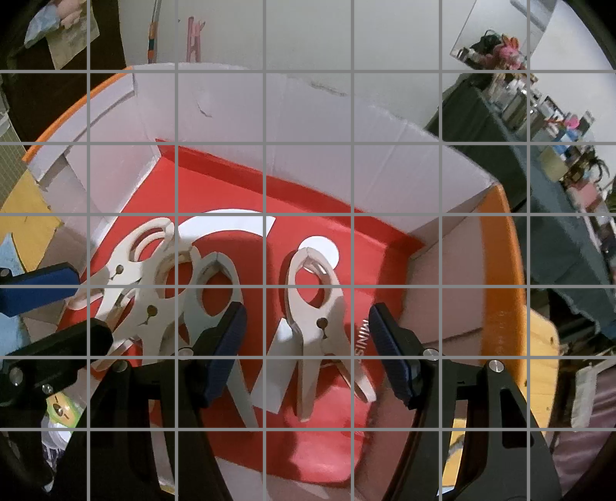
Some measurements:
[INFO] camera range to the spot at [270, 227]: 17.6 centimeters
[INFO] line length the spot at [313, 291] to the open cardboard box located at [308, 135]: 10.2 centimeters
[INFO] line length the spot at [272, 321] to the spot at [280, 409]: 5.7 centimeters
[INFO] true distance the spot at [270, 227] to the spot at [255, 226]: 1.1 centimeters
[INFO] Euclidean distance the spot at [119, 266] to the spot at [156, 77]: 13.5 centimeters
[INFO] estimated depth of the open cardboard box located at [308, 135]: 13.0 centimeters
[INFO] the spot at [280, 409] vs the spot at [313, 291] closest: The spot at [280, 409]
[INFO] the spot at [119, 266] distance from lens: 12.4 centimeters
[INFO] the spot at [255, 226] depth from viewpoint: 17.5 centimeters
